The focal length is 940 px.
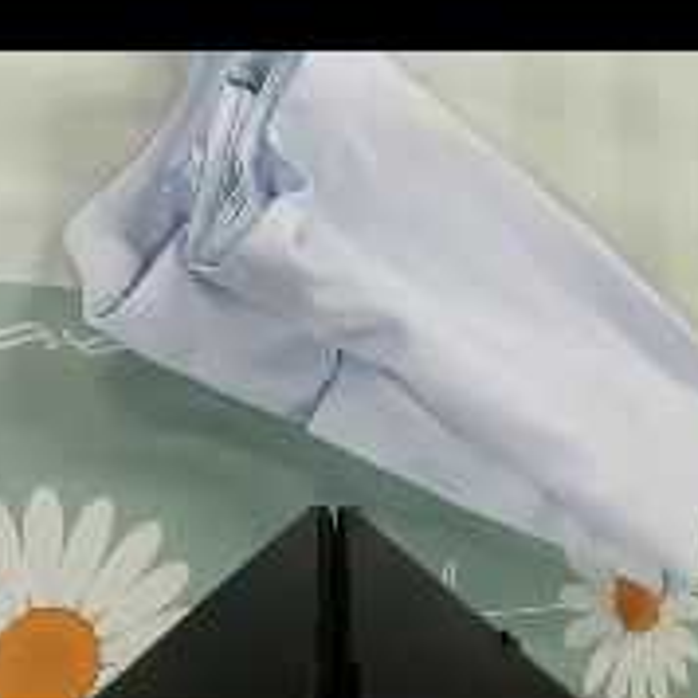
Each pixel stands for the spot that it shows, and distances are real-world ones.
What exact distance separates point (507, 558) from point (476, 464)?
3.00 inches

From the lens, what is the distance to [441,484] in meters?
0.382

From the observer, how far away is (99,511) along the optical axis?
13.03 inches

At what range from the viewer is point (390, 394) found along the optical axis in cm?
36.6

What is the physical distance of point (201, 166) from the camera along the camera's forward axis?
0.357m

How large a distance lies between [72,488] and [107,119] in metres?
0.136

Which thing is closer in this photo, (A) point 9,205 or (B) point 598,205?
(A) point 9,205

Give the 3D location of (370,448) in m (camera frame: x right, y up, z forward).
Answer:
(0.008, -0.039, 0.368)

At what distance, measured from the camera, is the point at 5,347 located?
1.052 feet

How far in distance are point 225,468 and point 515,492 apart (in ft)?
0.400

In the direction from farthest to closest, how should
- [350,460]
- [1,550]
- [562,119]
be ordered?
[562,119] > [350,460] > [1,550]

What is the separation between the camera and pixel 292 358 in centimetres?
35.4

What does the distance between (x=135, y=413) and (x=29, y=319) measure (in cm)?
5.0

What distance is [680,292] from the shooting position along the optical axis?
53.4cm

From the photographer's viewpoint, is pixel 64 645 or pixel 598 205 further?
pixel 598 205

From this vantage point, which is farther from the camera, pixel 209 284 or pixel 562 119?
pixel 562 119

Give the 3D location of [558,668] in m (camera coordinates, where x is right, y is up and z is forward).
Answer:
(0.101, -0.154, 0.446)

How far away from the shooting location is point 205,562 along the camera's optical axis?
1.150 feet

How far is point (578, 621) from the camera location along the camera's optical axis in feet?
1.498

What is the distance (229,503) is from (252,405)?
4.0cm

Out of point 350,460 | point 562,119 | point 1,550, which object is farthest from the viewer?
point 562,119

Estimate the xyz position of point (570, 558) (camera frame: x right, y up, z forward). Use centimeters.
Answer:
(10.9, -10.3, 45.9)
